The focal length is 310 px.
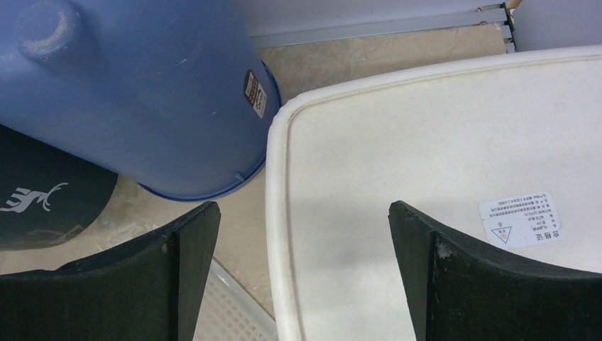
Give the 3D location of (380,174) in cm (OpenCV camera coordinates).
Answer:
(5.0, 0.0, 20.6)

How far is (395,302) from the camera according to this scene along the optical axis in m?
0.188

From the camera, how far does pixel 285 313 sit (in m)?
0.189

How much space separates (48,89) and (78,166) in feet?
0.706

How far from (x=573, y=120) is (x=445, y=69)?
91mm

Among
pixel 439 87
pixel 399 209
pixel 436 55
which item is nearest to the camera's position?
pixel 399 209

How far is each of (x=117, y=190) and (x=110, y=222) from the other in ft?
0.142

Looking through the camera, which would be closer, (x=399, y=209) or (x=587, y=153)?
(x=399, y=209)

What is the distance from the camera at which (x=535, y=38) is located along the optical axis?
42.7 centimetres

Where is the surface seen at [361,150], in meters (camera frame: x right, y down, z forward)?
(0.038, -0.016, 0.211)

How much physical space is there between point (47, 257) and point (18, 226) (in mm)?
112

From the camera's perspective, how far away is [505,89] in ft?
0.696

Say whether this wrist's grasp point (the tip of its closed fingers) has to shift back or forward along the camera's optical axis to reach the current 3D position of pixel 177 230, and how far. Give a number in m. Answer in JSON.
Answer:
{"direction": "back", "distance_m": 0.046}

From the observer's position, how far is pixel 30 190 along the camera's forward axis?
30.8cm

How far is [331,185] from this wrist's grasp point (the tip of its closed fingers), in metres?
0.061

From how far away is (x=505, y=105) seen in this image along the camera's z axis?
0.210 m

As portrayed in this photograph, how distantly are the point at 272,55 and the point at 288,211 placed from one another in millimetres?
322

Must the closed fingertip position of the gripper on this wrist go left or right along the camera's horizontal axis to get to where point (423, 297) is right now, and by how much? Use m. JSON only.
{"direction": "right", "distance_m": 0.043}

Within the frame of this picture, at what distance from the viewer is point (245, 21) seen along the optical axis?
0.447m

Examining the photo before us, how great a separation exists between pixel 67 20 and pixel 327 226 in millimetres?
184

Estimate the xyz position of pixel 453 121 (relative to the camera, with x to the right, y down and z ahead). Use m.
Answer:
(0.101, -0.036, 0.210)

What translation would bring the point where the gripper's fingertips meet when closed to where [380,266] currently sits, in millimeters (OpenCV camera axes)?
(48, 42, 44)

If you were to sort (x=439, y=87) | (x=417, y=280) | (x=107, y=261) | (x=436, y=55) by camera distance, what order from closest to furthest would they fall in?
(x=107, y=261) → (x=417, y=280) → (x=439, y=87) → (x=436, y=55)

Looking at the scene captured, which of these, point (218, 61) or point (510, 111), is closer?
point (510, 111)

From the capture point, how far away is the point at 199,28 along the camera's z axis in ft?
0.705

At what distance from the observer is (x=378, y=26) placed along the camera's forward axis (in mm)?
454

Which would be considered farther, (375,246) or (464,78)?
(464,78)
